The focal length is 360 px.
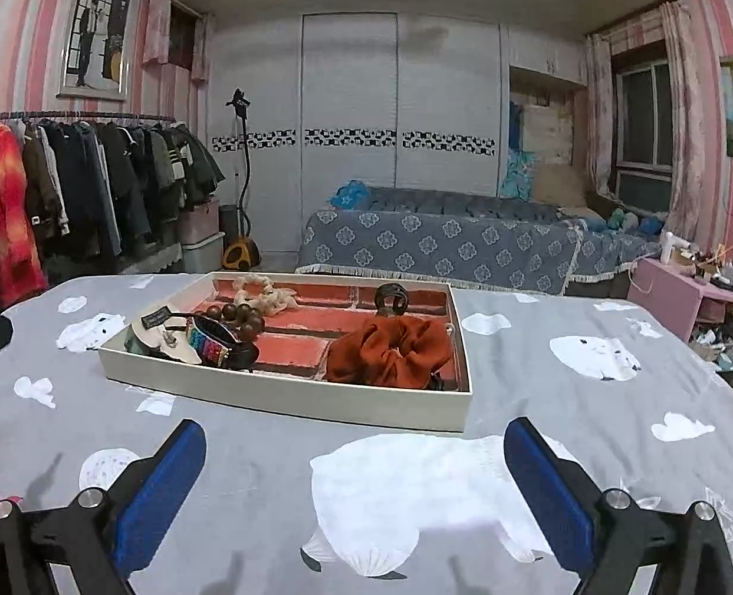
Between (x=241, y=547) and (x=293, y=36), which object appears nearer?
(x=241, y=547)

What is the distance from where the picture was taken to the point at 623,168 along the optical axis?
107.97 inches

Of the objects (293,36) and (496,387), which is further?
(293,36)

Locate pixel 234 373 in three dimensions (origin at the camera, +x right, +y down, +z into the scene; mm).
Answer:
(-98, 56, 256)

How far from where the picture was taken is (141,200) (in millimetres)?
1709

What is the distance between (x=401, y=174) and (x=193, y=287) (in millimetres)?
3275

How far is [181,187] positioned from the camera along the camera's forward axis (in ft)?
7.104

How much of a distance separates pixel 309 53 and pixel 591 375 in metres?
3.799

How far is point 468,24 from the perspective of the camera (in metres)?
2.806

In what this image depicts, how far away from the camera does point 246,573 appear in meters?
0.135

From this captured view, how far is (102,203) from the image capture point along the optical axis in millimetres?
1454

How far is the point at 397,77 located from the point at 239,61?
163.0cm

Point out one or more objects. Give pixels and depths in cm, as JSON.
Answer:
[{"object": "tray", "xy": [292, 399], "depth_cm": 25.7}]

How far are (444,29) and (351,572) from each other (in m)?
4.003

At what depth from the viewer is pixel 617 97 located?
8.341ft

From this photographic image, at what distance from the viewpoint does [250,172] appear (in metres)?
3.482

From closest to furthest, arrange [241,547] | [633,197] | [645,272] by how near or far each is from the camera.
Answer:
[241,547], [645,272], [633,197]

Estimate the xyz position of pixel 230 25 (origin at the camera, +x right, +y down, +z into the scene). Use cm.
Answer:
(-139.4, -294.8, 287.3)
